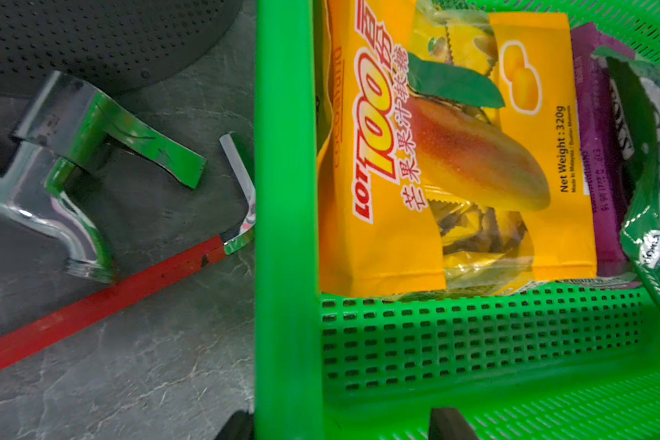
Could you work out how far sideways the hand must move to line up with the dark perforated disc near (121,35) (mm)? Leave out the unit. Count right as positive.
-103
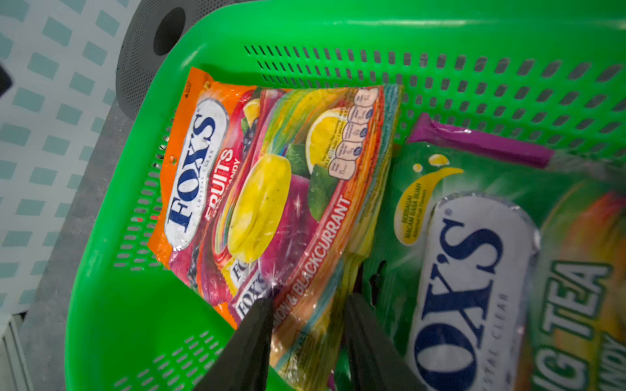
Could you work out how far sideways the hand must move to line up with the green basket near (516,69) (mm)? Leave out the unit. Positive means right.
+82
